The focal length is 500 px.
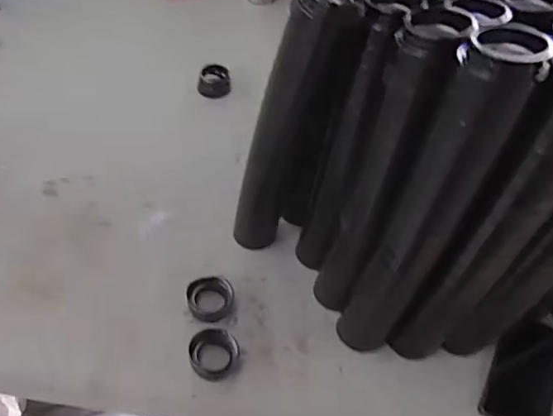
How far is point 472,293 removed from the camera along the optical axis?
0.60m

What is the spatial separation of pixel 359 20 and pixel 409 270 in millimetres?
257

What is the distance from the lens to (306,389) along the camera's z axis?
0.65 meters

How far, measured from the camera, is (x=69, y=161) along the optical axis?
0.92 meters

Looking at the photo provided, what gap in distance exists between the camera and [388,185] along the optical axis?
54.8cm

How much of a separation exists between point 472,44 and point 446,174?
10.8cm

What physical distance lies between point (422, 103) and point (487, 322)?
32.1cm

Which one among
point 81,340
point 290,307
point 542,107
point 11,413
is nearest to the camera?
point 542,107

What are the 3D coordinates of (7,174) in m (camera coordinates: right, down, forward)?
(-0.494, -0.065, 0.857)

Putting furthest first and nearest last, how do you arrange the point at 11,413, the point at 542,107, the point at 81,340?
the point at 11,413 → the point at 81,340 → the point at 542,107

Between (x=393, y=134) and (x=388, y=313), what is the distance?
8.77 inches

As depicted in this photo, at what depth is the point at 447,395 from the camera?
2.175ft

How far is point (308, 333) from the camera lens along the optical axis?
2.259ft

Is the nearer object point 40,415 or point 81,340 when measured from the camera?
point 81,340

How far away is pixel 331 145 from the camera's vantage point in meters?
0.62

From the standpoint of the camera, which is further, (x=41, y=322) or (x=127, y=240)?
(x=127, y=240)

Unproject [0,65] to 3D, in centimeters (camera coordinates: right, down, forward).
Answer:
(-53.7, -27.8, 93.1)

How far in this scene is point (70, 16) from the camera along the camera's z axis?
1.07 metres

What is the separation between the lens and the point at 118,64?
1.04m

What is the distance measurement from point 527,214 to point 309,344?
303 mm

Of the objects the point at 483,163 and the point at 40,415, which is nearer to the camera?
the point at 483,163

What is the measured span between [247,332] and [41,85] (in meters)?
0.65

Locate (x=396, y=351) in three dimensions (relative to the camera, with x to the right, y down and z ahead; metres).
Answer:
(0.154, 0.194, 0.687)
